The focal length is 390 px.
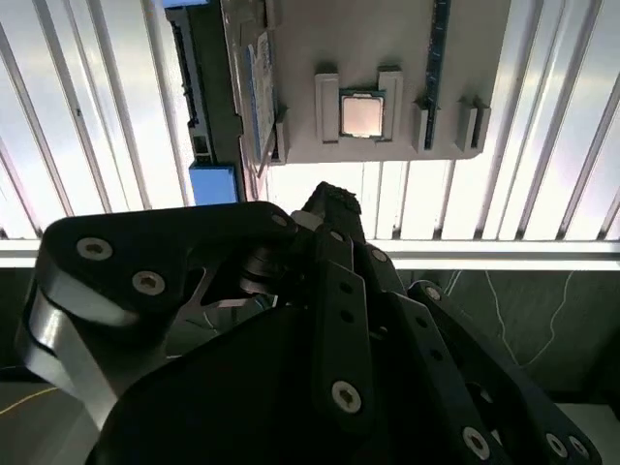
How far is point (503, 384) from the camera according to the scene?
0.306 ft

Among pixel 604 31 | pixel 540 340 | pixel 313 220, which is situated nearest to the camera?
pixel 313 220

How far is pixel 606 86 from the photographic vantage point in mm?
299

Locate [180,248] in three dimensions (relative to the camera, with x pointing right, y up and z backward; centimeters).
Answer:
(-2.8, -0.4, -8.4)

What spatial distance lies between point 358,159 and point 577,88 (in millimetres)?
180

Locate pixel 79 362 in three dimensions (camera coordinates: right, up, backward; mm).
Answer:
(-42, -24, -70)

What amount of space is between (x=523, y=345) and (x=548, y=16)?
66.70 inches

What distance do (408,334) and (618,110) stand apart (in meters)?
0.340

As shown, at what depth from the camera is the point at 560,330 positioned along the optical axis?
1.598 m

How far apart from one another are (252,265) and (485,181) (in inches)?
11.83

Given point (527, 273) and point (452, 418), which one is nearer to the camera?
point (452, 418)

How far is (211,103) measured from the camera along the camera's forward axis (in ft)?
0.528

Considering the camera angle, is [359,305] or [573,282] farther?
[573,282]

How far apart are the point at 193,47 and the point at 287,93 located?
0.155 m

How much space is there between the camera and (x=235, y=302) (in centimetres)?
10.8

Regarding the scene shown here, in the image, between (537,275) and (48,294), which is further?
(537,275)

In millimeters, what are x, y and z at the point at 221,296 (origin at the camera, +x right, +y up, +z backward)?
(-24, -18, -105)

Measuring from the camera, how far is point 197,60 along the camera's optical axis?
15.3cm

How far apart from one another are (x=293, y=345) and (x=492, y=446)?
0.040 meters

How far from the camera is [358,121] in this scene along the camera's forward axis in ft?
0.989

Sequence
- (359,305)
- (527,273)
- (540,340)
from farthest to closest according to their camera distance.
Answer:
1. (540,340)
2. (527,273)
3. (359,305)

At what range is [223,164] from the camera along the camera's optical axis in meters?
0.174

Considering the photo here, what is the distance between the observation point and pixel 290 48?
28.2 cm
